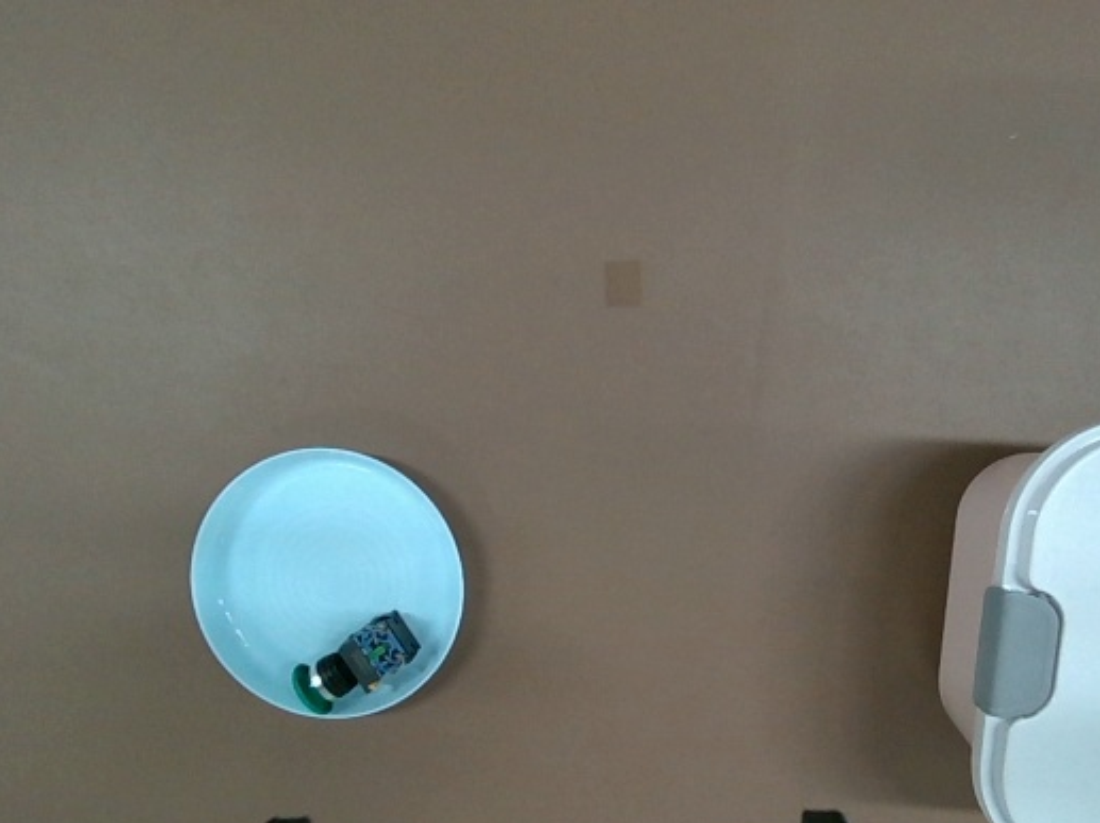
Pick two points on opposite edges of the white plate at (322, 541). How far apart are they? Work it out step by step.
Physical span ≈ 18.6 cm
Edge pixels: (192, 583), (462, 583)
Apparent span = 462 − 192 = 270 px
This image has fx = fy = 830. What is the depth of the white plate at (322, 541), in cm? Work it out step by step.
Depth = focal length × physical span ÷ apparent span = 830 × 18.6 ÷ 270 = 57.2 cm
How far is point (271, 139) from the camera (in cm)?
53.1
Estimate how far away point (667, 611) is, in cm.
56.5
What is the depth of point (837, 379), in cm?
54.1
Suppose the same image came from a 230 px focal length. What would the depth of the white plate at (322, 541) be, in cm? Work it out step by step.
Depth = focal length × physical span ÷ apparent span = 230 × 18.6 ÷ 270 = 15.8 cm
